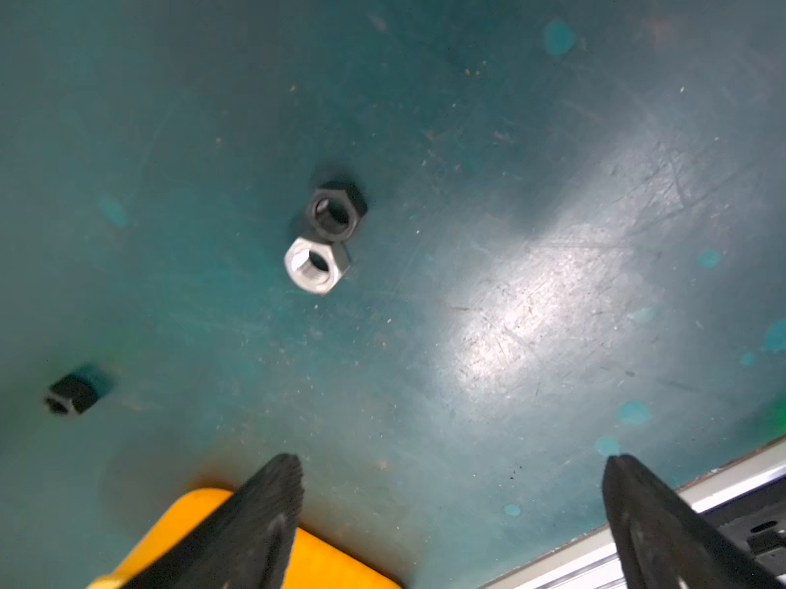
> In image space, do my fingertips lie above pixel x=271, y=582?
Yes.
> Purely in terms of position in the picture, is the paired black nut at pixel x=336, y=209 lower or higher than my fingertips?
Higher.
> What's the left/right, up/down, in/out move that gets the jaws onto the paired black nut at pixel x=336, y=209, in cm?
Left 4.6cm, up 5.3cm, forward 7.8cm.
